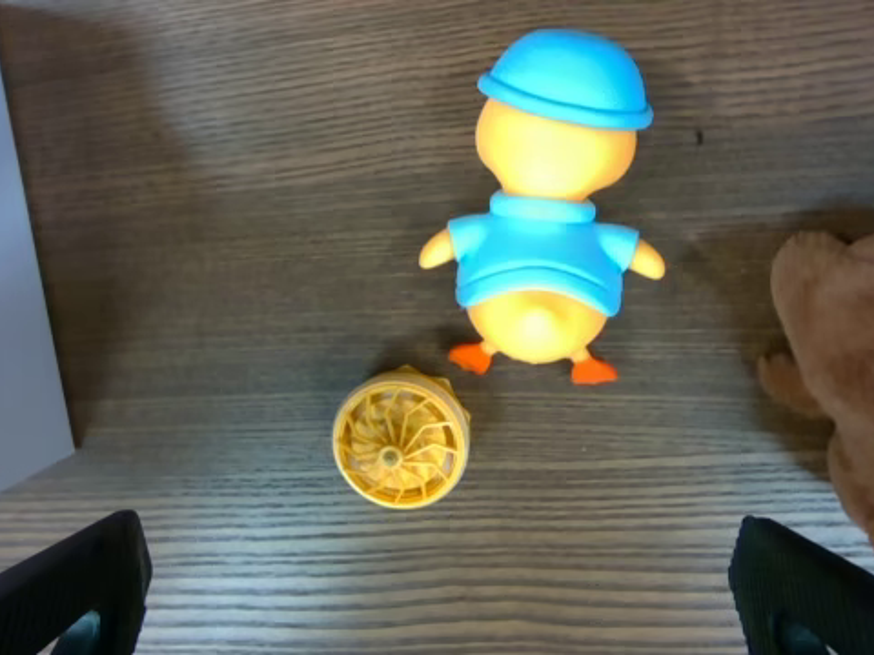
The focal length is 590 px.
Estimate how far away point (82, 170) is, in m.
0.24
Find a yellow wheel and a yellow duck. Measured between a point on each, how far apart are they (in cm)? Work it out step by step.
Yellow wheel: at (403, 419), depth ≈ 21.7 cm
Yellow duck: at (545, 261), depth ≈ 17.8 cm
Gap across the image ≈ 7.1 cm
Depth gap = 21.7 - 17.8 = 3.9 cm
Straight-line distance = √(gap across the image² + depth gap²) = √(7.1² + 3.9²) = 8.1 cm
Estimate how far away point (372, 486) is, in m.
0.22
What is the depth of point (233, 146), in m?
0.23
